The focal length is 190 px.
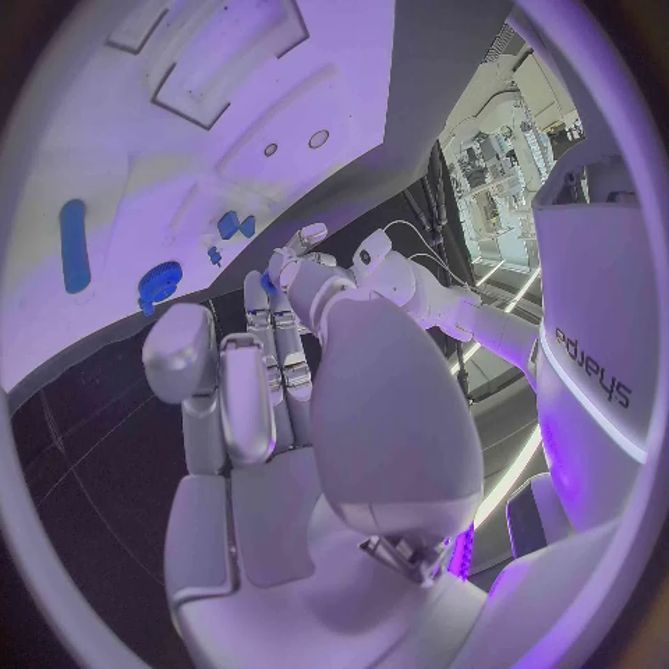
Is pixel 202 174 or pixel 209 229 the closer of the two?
pixel 202 174

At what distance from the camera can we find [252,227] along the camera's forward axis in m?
0.21

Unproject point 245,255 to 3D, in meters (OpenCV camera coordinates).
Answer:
(-0.165, -0.126, 0.345)

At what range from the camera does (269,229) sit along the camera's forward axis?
30.3 cm

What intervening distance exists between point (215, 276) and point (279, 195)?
0.20 metres

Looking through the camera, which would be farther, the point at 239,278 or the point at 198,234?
the point at 239,278

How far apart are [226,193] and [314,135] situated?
0.308 ft

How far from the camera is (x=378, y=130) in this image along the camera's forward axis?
0.579 ft

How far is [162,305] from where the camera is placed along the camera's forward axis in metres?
0.26

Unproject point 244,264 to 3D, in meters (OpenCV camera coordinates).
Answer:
(-0.185, -0.124, 0.381)

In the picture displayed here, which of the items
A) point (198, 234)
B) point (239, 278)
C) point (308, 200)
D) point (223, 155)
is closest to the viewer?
point (223, 155)

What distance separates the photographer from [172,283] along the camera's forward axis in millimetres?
187

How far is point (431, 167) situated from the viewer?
1.559 feet

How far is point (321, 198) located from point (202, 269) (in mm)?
227

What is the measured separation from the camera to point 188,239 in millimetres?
165

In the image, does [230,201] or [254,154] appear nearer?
[254,154]

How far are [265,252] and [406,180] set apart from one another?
42.7 centimetres

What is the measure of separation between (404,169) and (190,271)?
46.7 centimetres

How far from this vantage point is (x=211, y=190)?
0.13m

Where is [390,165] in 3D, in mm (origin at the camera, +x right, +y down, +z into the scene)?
(124, -266, 301)

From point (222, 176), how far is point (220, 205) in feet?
0.12

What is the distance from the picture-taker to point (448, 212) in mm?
1080

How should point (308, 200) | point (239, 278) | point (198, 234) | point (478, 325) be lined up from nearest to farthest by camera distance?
1. point (198, 234)
2. point (308, 200)
3. point (478, 325)
4. point (239, 278)
